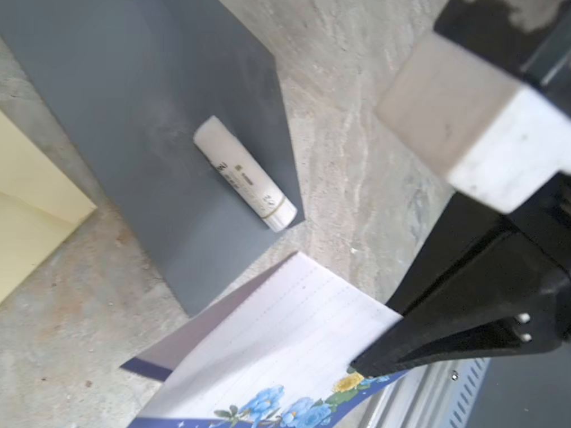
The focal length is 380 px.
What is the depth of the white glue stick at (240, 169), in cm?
27.4
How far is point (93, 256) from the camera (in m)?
0.239
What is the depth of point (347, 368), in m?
0.164
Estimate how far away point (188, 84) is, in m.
0.283
